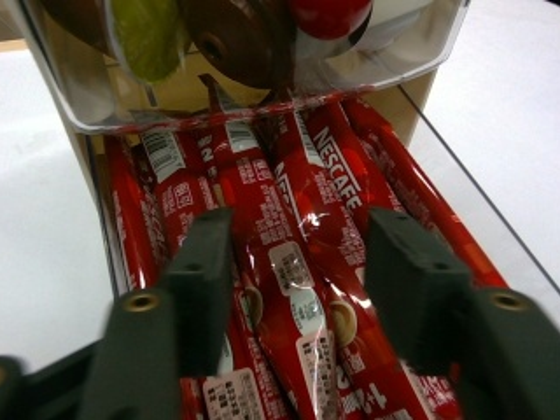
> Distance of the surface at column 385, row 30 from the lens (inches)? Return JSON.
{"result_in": 4.4}
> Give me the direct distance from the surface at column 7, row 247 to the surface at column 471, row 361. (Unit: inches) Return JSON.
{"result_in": 8.7}
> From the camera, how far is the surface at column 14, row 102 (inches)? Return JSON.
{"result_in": 11.5}
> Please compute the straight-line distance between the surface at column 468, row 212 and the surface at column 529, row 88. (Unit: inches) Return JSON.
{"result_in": 7.1}
